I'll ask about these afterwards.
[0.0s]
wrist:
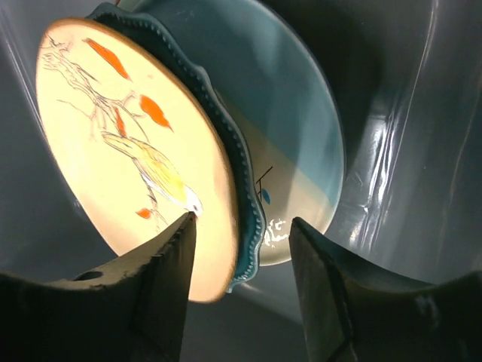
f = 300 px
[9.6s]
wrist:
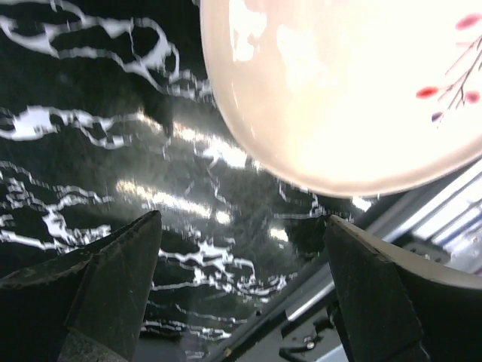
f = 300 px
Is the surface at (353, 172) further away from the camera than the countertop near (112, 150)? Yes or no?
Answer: Yes.
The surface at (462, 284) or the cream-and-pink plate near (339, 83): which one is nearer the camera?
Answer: surface at (462, 284)
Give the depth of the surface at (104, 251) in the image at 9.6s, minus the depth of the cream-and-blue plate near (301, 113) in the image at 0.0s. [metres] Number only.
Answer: -0.070
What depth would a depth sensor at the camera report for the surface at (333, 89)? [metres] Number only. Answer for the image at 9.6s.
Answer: 0.164
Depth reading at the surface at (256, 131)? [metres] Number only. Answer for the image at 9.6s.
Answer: 0.171
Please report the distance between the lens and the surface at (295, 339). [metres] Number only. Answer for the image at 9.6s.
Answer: 0.351
